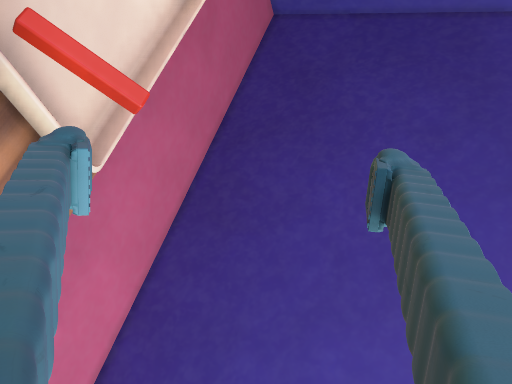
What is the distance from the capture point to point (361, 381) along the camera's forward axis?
4.981 feet

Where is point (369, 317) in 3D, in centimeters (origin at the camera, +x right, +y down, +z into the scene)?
(38.6, 42.7, 163.2)

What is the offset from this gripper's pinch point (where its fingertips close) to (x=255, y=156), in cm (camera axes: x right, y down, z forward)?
(1.2, -15.2, 189.1)

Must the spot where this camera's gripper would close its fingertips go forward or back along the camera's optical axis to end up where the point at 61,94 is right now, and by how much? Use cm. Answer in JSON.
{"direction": "forward", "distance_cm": 14.8}

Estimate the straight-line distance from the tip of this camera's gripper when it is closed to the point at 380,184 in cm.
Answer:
9.1

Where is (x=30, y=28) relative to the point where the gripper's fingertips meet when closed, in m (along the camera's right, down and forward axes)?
(-0.107, -0.078, -0.044)

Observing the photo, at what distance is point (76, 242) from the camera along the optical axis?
5.108ft

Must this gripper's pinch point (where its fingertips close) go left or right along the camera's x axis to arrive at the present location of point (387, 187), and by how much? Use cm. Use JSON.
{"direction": "right", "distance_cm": 8.8}

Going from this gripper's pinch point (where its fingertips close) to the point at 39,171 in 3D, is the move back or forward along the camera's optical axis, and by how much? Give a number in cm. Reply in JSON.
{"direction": "back", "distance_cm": 9.4}

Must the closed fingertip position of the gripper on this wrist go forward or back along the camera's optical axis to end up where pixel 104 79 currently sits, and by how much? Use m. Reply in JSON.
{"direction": "back", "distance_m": 0.028}

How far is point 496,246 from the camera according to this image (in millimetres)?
1672

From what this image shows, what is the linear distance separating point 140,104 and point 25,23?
73 mm

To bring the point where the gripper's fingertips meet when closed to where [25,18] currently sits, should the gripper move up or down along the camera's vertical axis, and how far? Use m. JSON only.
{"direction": "up", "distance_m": 0.083}

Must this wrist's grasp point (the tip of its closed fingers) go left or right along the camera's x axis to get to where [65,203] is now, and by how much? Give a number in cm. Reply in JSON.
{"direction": "left", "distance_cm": 6.9}

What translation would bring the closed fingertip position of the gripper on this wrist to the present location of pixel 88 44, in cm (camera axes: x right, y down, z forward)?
(-15.1, -13.5, 17.1)

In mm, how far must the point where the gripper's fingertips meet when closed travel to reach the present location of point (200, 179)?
1905

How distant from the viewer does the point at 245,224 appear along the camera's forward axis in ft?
6.51

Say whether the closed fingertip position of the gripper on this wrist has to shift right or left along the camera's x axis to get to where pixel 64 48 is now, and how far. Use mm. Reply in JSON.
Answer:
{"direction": "left", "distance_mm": 92}
